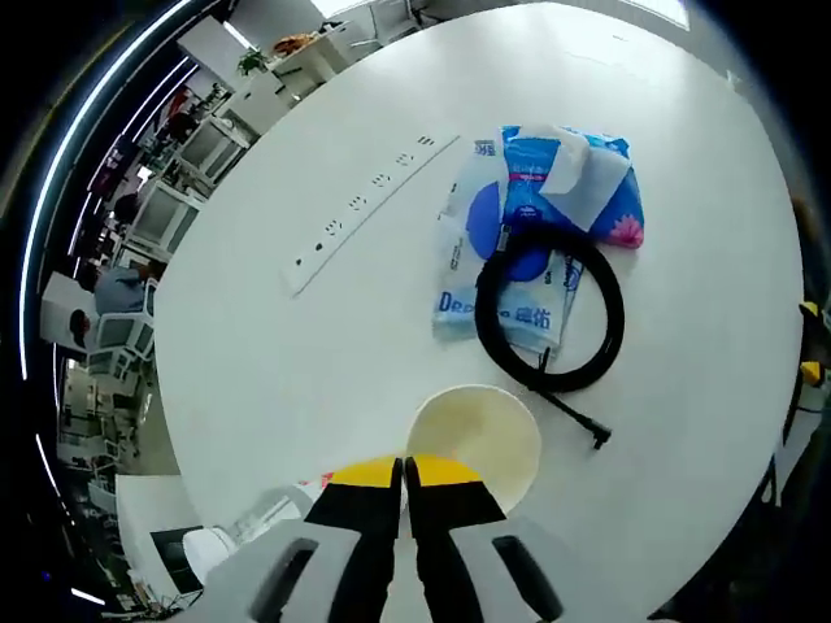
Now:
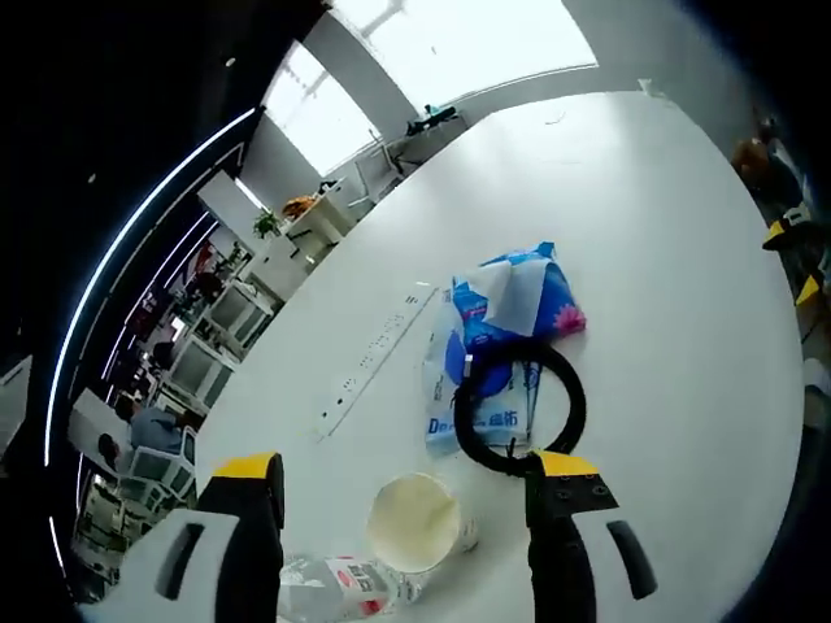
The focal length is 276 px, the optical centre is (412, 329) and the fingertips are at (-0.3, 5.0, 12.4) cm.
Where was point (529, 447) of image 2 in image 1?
[558, 361]
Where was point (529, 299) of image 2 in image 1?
[599, 191]
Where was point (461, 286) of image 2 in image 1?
[518, 140]
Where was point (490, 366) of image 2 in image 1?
[527, 246]
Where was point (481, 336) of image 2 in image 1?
[526, 208]
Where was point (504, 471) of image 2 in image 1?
[526, 385]
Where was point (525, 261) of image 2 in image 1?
[603, 148]
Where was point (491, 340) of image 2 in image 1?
[539, 218]
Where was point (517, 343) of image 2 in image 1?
[565, 231]
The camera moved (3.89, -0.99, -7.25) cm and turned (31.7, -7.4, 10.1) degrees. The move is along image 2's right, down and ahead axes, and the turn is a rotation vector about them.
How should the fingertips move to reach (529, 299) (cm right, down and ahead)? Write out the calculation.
Same point in image 1: (599, 191)
Lens distortion: too large to triangulate
Estimated depth ≈ 24.9 cm
Right of the camera ≈ 11.3 cm
Down from the camera ≈ -2.9 cm
Offset = (right, down, depth) - fingertips = (11.3, -2.9, 24.9) - (-0.3, 5.0, 12.4) = (11.6, -7.9, 12.5) cm
Between the fingers? no
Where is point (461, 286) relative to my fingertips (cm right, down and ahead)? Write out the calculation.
Same point in image 1: (518, 140)
Lens distortion: too large to triangulate
Estimated depth ≈ 28.8 cm
Right of the camera = (x - centre x) · depth / focal length = (461 - 412) · 28.8 / 276 = 5.1 cm
Down from the camera = (y - centre y) · depth / focal length = (286 - 329) · 28.8 / 276 = -4.5 cm
Offset = (right, down, depth) - fingertips = (5.1, -4.5, 28.8) - (-0.3, 5.0, 12.4) = (5.4, -9.5, 16.4) cm
Between the fingers? no
